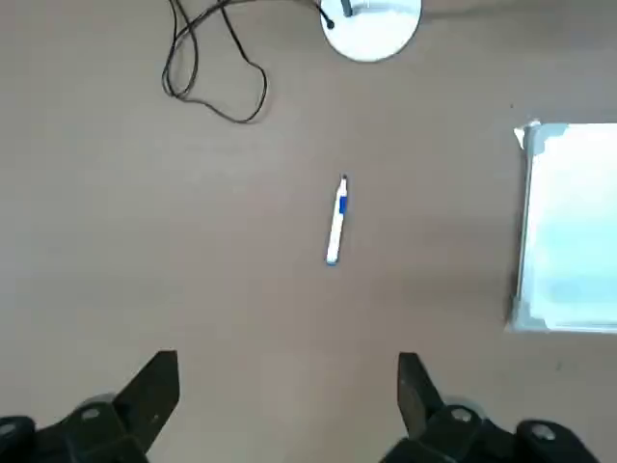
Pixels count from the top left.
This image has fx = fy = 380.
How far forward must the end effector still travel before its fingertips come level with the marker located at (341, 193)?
Estimated 16.4 inches.

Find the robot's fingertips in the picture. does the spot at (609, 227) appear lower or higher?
The spot at (609, 227) is higher in the picture.

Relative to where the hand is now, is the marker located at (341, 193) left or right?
I'd say right.

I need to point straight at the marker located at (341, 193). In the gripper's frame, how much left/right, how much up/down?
Go 1.9 inches right and 2.5 inches up.

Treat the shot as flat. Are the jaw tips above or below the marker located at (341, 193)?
In the shot, the jaw tips are below the marker located at (341, 193).

